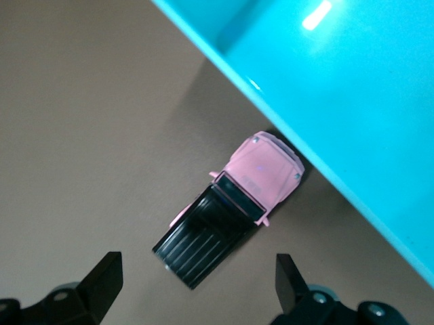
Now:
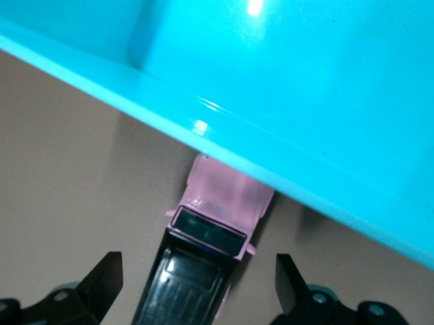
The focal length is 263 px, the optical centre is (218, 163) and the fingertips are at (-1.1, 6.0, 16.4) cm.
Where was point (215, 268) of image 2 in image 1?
[238, 225]
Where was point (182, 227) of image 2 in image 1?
[221, 187]
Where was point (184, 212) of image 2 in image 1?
[224, 176]
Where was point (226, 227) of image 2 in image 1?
[253, 199]
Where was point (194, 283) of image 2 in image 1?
[218, 230]
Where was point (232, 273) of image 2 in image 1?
[246, 234]
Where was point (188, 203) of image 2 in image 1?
[229, 171]
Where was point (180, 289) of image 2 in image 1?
[204, 231]
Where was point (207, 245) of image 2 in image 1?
[237, 206]
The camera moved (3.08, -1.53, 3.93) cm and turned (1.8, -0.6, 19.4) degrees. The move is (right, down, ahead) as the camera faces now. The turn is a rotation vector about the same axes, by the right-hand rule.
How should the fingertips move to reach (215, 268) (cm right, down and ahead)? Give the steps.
Same point in image 1: (238, 225)
Lens distortion: small
Corrected for the turn = (238, 225) rotated by (-1.8, 0.6, -19.4) degrees = (262, 223)
Shift in x = 262 − 215 = 47 px
Pixels from centre = 262 − 218 = 44 px
Depth = (focal length × move right − pixels from centre × move ahead) / shift = (263 × 3.08 − 44 × 3.93) / 47 = (810.04 − 172.92) / 47 = 637.12 / 47 = 13.6 cm
Right of the camera = (x − centre x) × depth / focal length = (215 − 218) × 13.6 / 263 = -0.2 cm
Down from the camera = (y − centre y) × depth / focal length = (268 − 163) × 13.6 / 263 = 5.4 cm
From the fingertips = (right, down, depth) − fingertips = (-0.2, 5.4, 13.6) − (-1.1, 6.0, 16.4) = (0.9, -0.6, -2.8) cm
If I closed now, would that point be between the fingertips? maybe
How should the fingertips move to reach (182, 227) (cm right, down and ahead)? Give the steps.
Same point in image 1: (221, 187)
Lens distortion: small
Corrected for the turn = (221, 187) rotated by (-1.8, 0.6, -19.4) degrees = (233, 192)
Shift in x = 233 − 182 = 51 px
Pixels from centre = 233 − 218 = 15 px
Depth = (focal length × move right − pixels from centre × move ahead) / shift = (263 × 3.08 − 15 × 3.93) / 51 = (810.04 − 58.95) / 51 = 751.09 / 51 = 14.7 cm
Right of the camera = (x − centre x) × depth / focal length = (182 − 218) × 14.7 / 263 = -2.0 cm
Down from the camera = (y − centre y) × depth / focal length = (227 − 163) × 14.7 / 263 = 3.6 cm
From the fingertips = (right, down, depth) − fingertips = (-2.0, 3.6, 14.7) − (-1.1, 6.0, 16.4) = (-0.9, -2.4, -1.7) cm
If I closed now, would that point be between the fingertips? no
